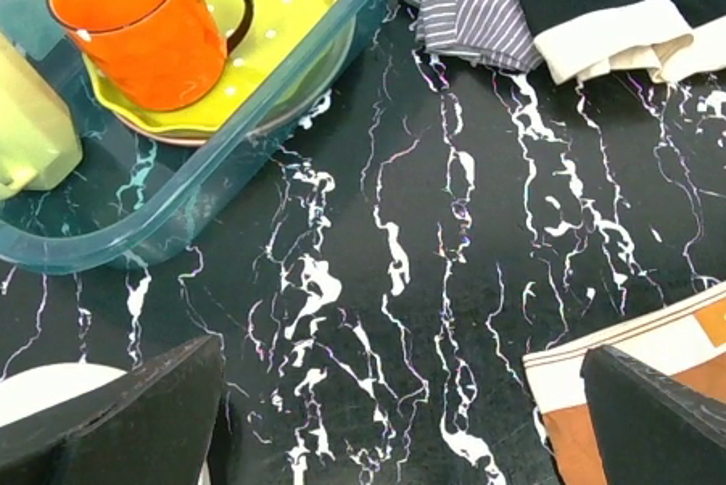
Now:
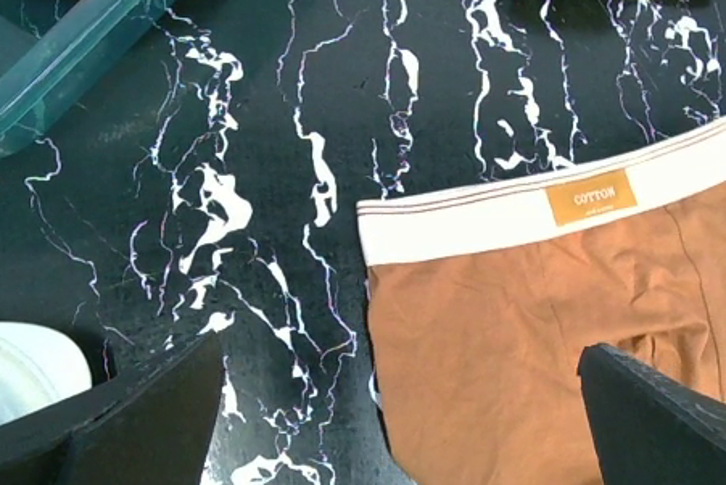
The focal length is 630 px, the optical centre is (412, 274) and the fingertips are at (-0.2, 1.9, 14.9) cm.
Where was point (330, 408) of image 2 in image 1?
[407, 447]
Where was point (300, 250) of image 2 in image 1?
[379, 315]
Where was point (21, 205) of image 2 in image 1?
[175, 295]
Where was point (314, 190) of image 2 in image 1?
[390, 267]
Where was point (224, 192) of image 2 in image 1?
[320, 274]
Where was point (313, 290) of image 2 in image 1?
[390, 347]
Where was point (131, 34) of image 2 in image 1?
[252, 167]
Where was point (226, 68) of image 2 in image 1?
[322, 183]
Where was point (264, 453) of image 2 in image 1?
out of view
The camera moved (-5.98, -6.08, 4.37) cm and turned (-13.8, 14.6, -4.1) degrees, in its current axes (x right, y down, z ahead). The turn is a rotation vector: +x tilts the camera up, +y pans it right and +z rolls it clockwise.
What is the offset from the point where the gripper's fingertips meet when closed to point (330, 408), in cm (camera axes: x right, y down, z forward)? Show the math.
Match in image 1: (407, 447)
Lens distortion: small
Without the rotation = (407, 447) rotated by (13.8, -14.6, 4.1) degrees = (238, 287)
Disparity in y = 287 - 408 = -121 px
Pixels from centre = 287 - 274 = 13 px
Depth = (focal length * move down - pixels from centre * move ahead) / disparity = (630 * (-6.08) - 13 * 4.37) / (-121) = (-3830.4 - 56.81) / (-121) = -3887.21 / (-121) = 32.1 cm
Right of the camera = (x - centre x) * depth / focal length = (330 - 412) * 32.1 / 630 = -4.2 cm
Down from the camera = (y - centre y) * depth / focal length = (408 - 274) * 32.1 / 630 = 6.8 cm
Offset = (right, down, depth) - fingertips = (-4.2, 6.8, 32.1) - (-0.2, 1.9, 14.9) = (-4.0, 4.9, 17.2) cm
If I closed now, would that point be between the fingertips? no
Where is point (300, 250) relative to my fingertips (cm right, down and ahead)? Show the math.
Match in image 1: (379, 315)
Lens distortion: small
Without the rotation = (379, 315) rotated by (13.8, -14.6, 4.1) degrees = (212, 151)
Disparity in y = 151 - 250 = -99 px
Pixels from centre = 151 - 274 = -123 px
Depth = (focal length * move down - pixels from centre * move ahead) / disparity = (630 * (-6.08) - (-123) * 4.37) / (-99) = (-3830.4 - (-537.51)) / (-99) = -3292.89 / (-99) = 33.3 cm
Right of the camera = (x - centre x) * depth / focal length = (300 - 412) * 33.3 / 630 = -5.9 cm
Down from the camera = (y - centre y) * depth / focal length = (250 - 274) * 33.3 / 630 = -1.3 cm
Offset = (right, down, depth) - fingertips = (-5.9, -1.3, 33.3) - (-0.2, 1.9, 14.9) = (-5.7, -3.2, 18.4) cm
If I closed now, would that point be between the fingertips? no
